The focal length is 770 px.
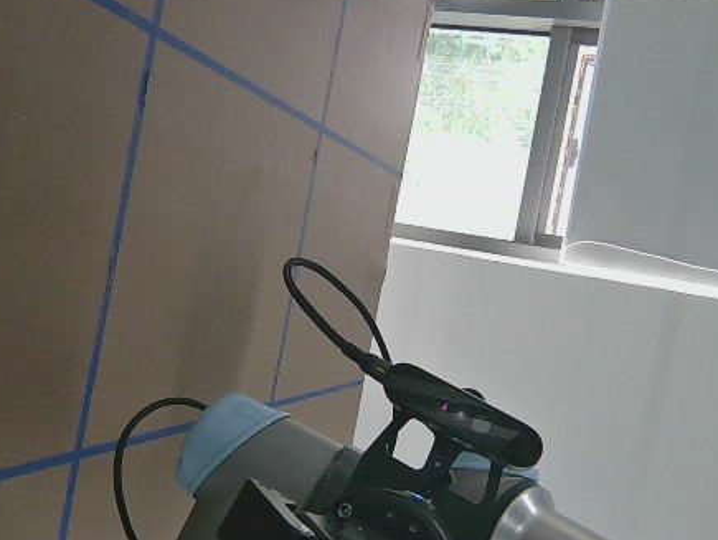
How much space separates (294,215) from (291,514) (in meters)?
0.75

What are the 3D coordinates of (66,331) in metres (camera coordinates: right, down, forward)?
(-0.252, 0.053, 0.665)

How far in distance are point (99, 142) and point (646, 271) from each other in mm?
1914

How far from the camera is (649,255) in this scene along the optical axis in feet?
7.36

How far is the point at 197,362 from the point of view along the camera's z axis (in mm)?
877

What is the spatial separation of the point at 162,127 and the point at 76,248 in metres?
0.15

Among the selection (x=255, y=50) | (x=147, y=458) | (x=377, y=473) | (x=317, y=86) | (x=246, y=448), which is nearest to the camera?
(x=377, y=473)

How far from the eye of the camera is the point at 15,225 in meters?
0.59

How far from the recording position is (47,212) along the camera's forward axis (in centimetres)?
62.0

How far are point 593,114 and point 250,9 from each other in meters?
1.70

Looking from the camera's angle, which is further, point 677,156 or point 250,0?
point 677,156

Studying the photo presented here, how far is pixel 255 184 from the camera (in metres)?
0.93

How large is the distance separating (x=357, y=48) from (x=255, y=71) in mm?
300

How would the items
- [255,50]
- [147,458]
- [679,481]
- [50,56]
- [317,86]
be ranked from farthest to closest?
[679,481] → [317,86] → [255,50] → [147,458] → [50,56]

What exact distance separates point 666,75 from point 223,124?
70.90 inches

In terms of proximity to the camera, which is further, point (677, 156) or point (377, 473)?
point (677, 156)

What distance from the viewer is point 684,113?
2220 mm

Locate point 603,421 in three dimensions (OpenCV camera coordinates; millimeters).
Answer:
(723, 450, 2251)

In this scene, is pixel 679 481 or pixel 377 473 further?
pixel 679 481

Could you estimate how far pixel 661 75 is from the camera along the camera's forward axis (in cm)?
224.8

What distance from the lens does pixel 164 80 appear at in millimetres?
729

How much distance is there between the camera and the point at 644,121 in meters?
2.26

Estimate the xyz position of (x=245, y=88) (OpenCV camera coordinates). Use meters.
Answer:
(-0.128, -0.205, 0.870)
